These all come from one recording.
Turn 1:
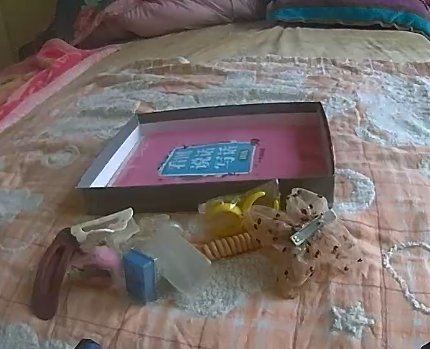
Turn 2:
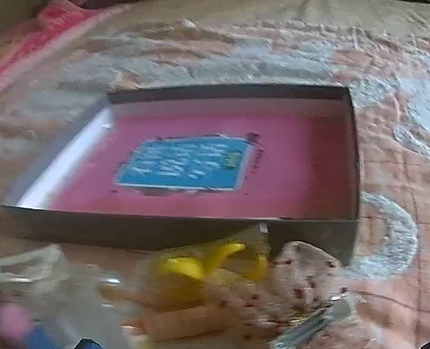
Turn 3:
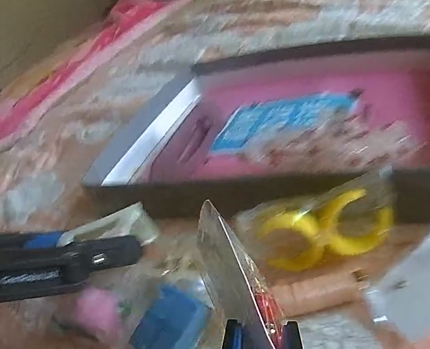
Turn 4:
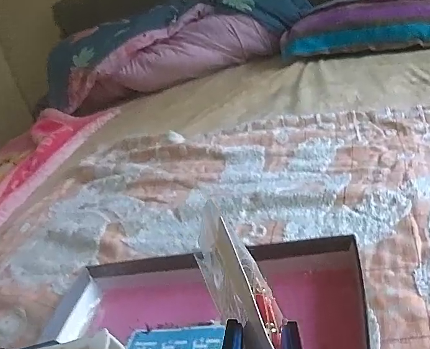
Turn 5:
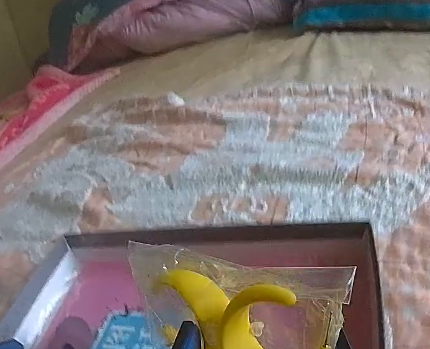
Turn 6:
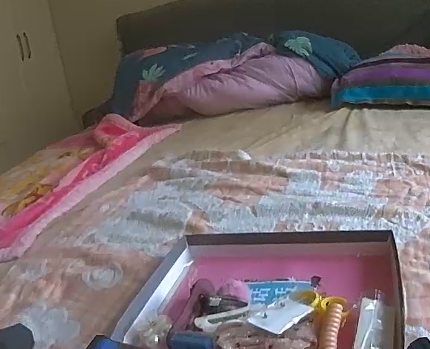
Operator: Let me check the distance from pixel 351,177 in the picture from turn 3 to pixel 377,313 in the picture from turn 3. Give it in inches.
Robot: 2.9 in.
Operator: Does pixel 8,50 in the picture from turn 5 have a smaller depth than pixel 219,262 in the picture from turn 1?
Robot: Nope.
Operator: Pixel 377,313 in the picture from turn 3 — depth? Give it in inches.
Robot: 6.7 in.
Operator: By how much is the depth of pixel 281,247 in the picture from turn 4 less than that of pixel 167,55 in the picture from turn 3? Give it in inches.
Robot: 12.2 in.
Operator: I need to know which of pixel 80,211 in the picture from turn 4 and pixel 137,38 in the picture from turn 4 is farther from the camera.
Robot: Pixel 137,38 in the picture from turn 4.
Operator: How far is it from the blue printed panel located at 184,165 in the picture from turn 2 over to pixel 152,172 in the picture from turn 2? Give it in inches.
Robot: 1.3 in.
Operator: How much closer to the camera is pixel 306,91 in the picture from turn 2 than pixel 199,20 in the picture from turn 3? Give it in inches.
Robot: 13.4 in.
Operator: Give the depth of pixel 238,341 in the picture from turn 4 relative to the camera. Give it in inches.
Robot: 4.2 in.
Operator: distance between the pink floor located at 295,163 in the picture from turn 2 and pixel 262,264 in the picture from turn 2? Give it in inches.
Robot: 5.6 in.
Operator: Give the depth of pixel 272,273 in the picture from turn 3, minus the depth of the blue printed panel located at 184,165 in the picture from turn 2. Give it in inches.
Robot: -5.9 in.
